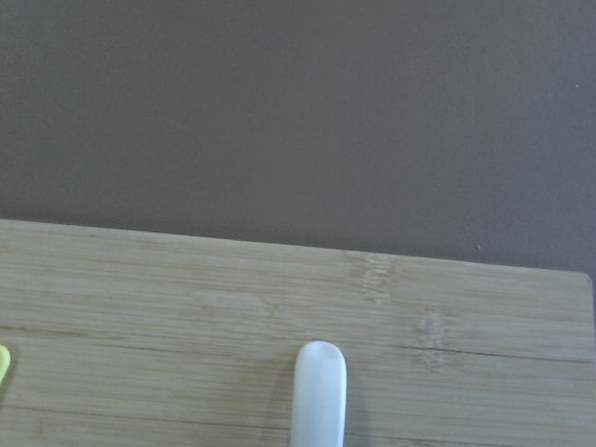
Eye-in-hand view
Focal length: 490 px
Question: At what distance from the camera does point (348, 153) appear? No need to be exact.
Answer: 209 mm.

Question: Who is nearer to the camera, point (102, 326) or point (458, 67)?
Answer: Point (102, 326).

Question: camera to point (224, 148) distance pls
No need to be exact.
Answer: 206 mm.

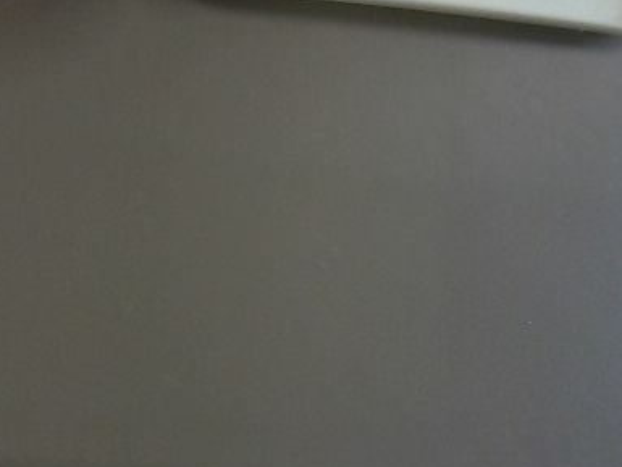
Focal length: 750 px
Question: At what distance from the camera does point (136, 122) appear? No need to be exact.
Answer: 372 mm.

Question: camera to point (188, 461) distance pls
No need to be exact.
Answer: 329 mm.

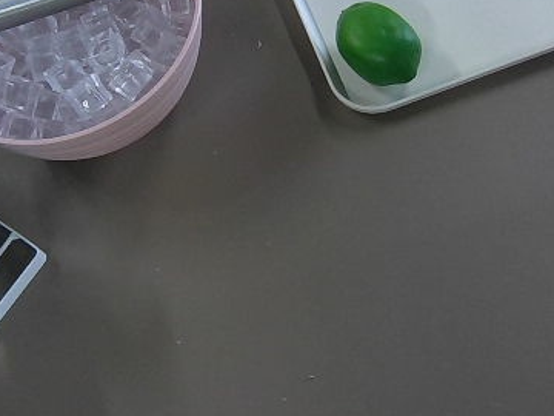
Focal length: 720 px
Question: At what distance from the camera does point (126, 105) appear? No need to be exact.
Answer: 469 mm.

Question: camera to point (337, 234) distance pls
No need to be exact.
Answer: 497 mm.

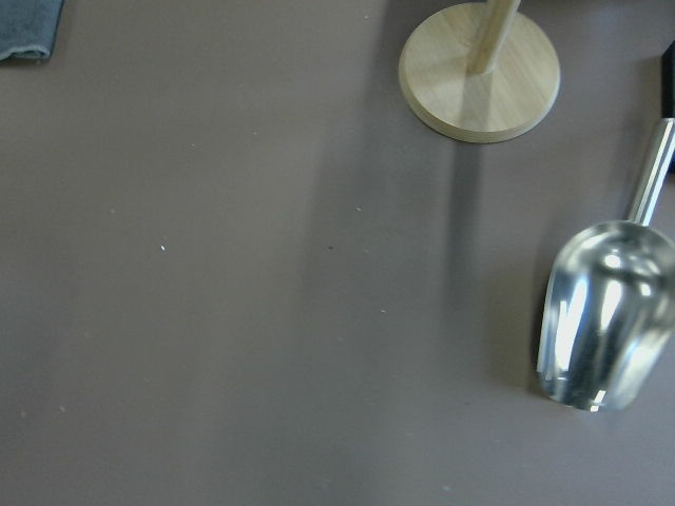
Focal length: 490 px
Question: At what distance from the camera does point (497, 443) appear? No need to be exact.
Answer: 375 mm.

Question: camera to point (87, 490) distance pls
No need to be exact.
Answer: 379 mm.

